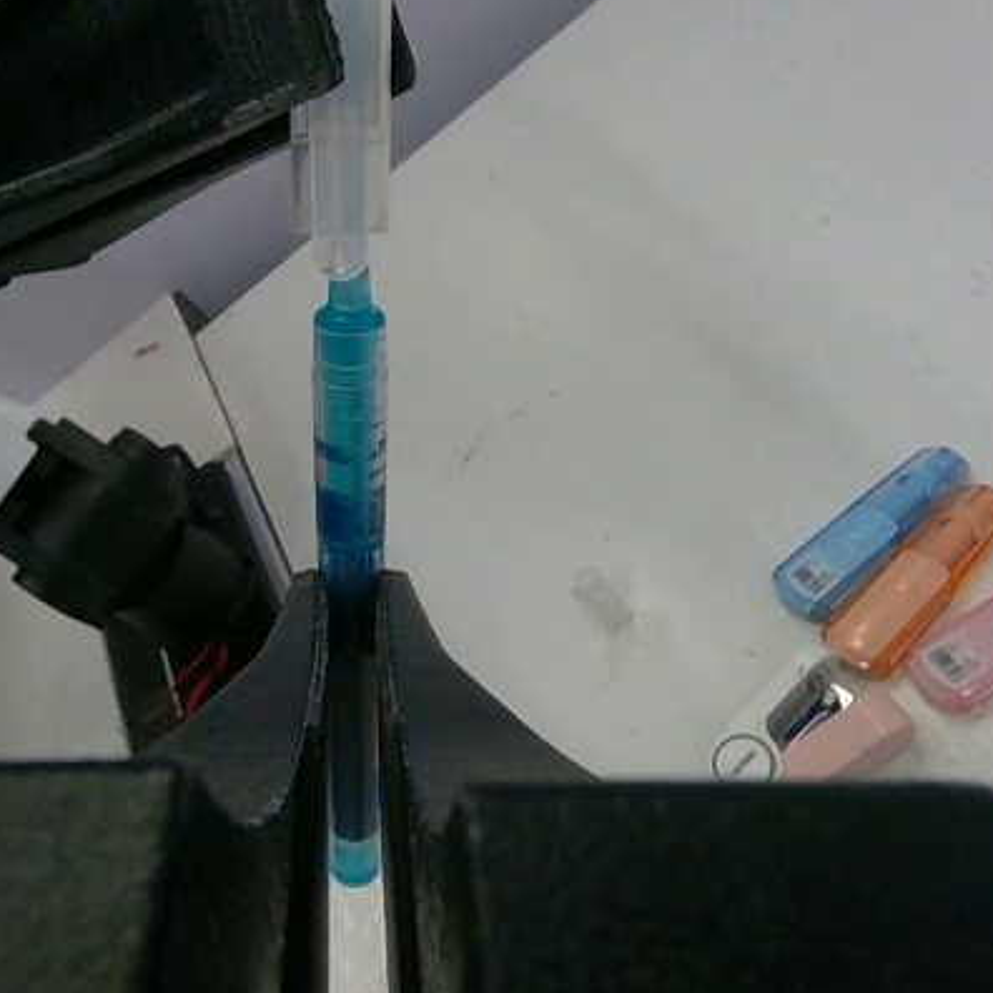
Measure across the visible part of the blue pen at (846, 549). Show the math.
True size ~ 8.6 cm
Endpoints: (788, 608), (946, 450)
Apparent size = sqrt((946 - 788)**2 + (608 - 450)**2) = 223 px
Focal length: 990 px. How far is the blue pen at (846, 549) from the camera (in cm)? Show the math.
Distance = focal length * true size / apparent size = 990 * 8.6 / 223 = 38.2 cm
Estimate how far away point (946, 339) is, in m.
0.410
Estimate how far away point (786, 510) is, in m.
0.408
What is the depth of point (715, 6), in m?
0.603
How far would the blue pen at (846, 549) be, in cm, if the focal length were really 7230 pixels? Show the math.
Distance = focal length * true size / apparent size = 7230 * 8.6 / 223 = 278.8 cm
